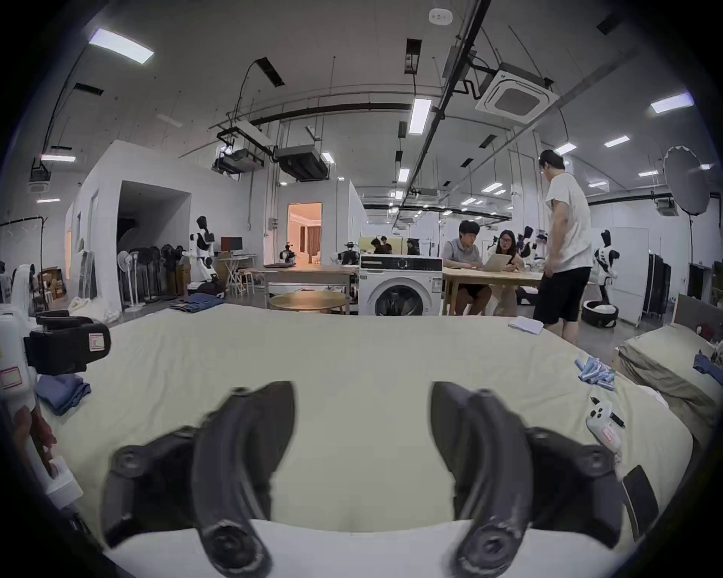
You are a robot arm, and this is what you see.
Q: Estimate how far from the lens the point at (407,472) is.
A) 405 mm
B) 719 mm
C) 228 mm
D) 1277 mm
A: C
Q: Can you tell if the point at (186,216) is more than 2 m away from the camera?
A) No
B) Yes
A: B
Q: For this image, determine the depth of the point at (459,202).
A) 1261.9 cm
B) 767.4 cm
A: B
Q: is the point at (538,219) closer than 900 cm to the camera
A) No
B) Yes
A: B
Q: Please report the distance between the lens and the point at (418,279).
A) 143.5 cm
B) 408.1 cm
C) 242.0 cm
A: A
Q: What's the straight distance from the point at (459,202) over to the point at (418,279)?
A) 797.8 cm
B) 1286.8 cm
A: A
